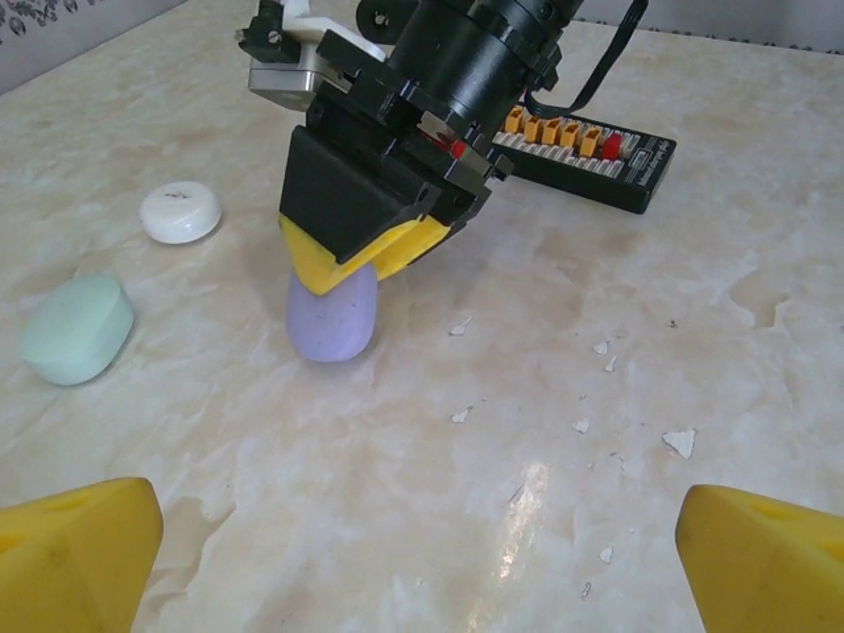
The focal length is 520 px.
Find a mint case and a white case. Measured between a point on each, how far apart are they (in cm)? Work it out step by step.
Mint case: at (77, 330), depth: about 24.8 cm
White case: at (181, 211), depth: about 31.4 cm
Gap in the image plane: about 7.4 cm
Depth gap = 31.4 - 24.8 = 6.6 cm
Distance = sqrt(gap in the image plane^2 + depth gap^2) = sqrt(7.4^2 + 6.6^2) = 9.9 cm
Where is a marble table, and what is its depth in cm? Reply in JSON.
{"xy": [737, 330], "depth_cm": 26.5}
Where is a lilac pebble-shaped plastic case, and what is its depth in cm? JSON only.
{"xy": [330, 317], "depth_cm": 24.1}
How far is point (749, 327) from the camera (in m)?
0.266
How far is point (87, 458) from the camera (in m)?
0.232
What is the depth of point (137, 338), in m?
0.277
